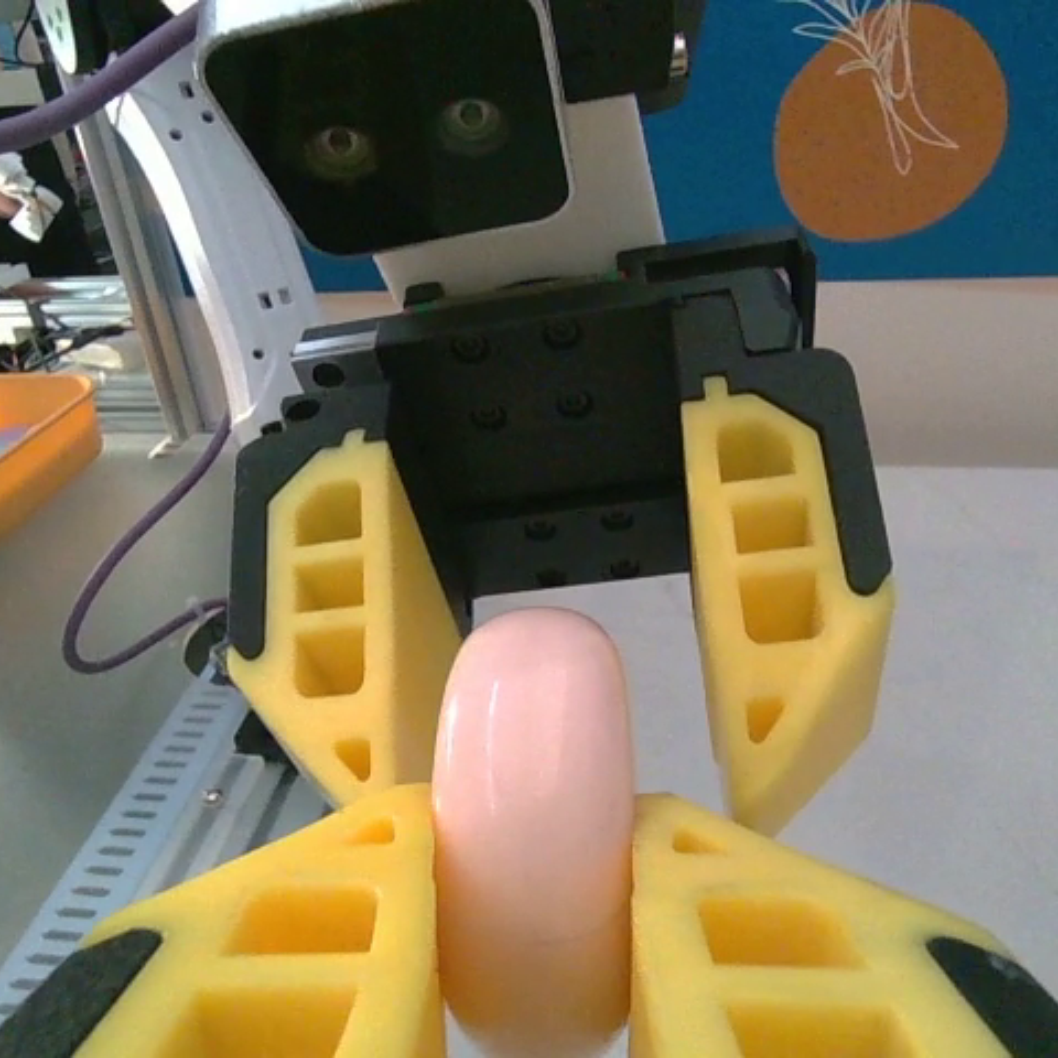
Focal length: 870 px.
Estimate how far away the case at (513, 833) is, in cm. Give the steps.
Physical size ~ 1.8 cm
Endpoints: (435, 833), (633, 833)
Size in pixels = 633 - 435 = 198 px
Depth = focal length * physical size / size in pixels = 870 * 1.8 / 198 = 7.9 cm
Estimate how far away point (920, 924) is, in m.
0.06
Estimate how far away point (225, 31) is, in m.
0.10
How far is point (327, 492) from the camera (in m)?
0.13
